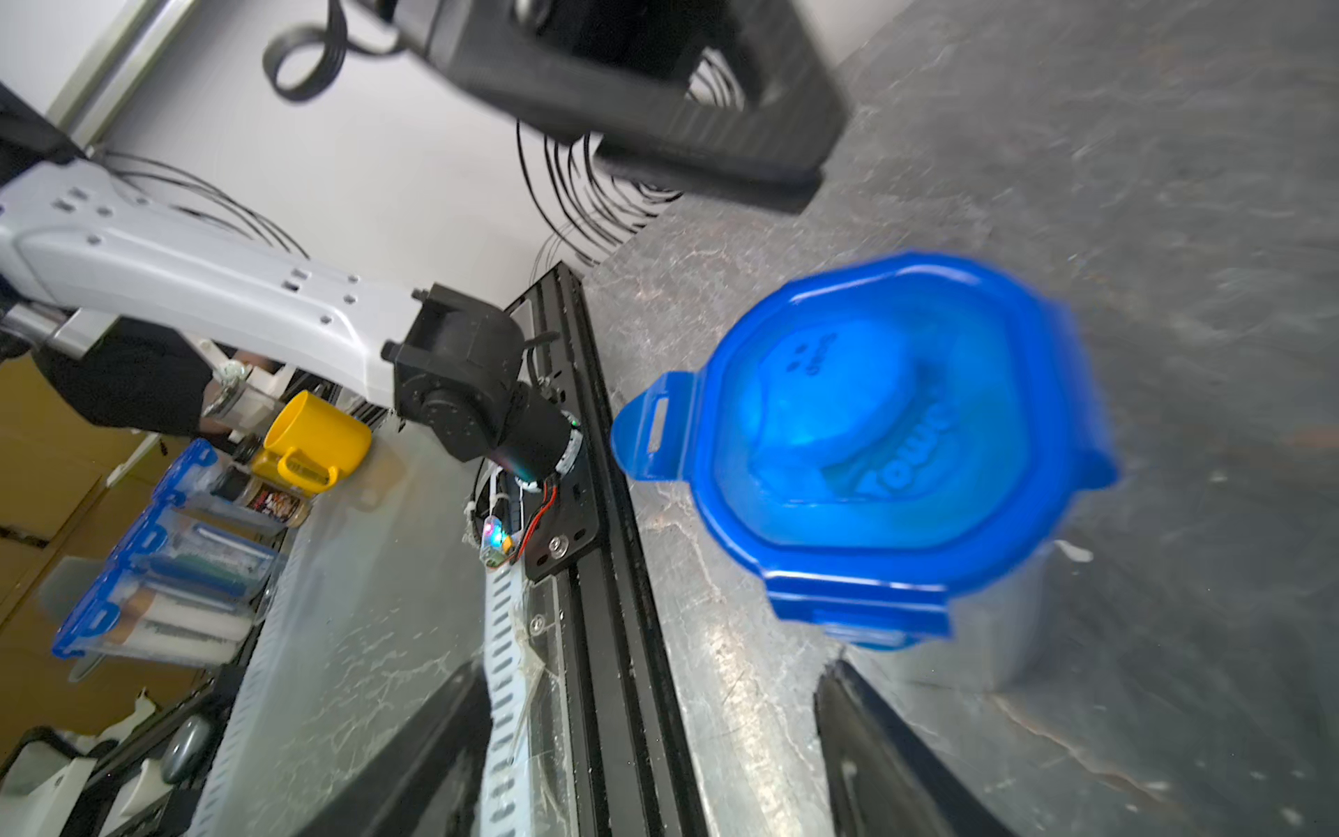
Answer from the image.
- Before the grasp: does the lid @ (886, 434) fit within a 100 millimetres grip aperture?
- Yep.
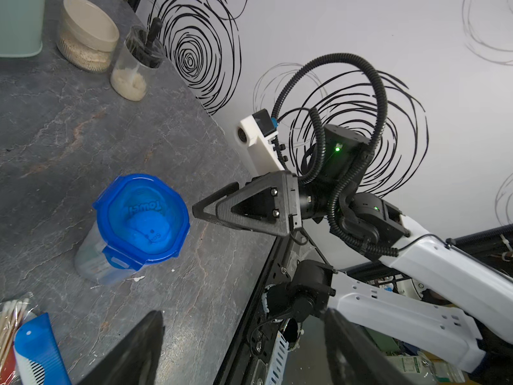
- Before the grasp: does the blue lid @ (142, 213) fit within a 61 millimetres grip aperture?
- Nope.
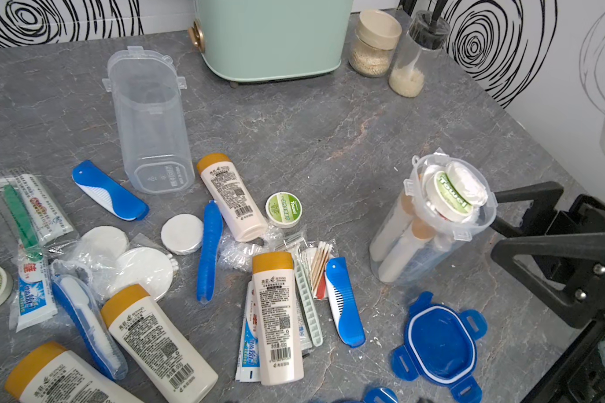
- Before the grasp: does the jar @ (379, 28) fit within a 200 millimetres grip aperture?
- Yep.
